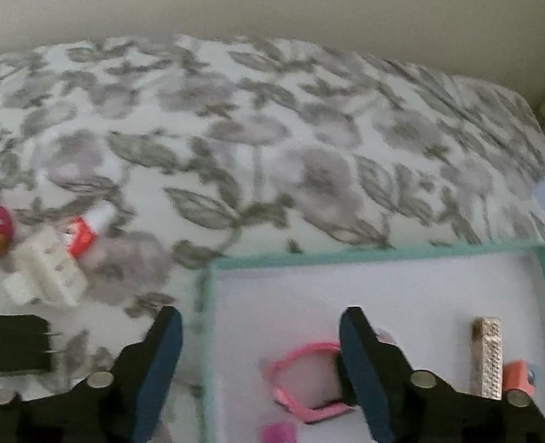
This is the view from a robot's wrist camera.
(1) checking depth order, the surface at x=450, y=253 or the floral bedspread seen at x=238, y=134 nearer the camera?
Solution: The surface at x=450, y=253
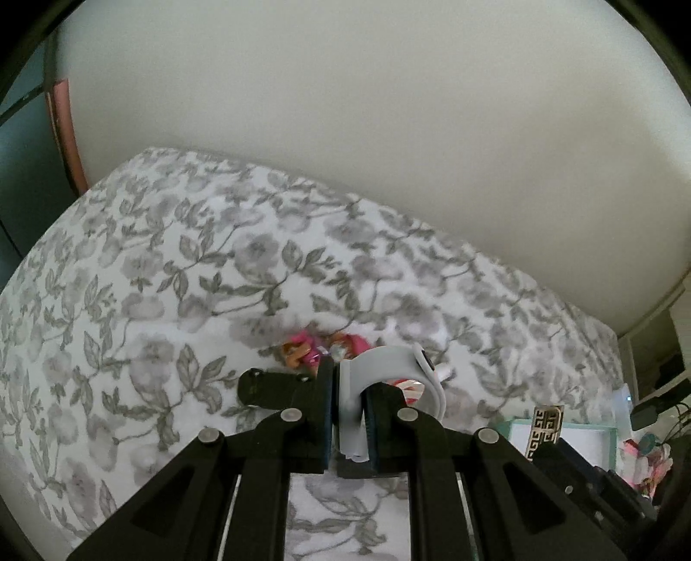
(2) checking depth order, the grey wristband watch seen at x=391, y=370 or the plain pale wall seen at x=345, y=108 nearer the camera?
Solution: The grey wristband watch
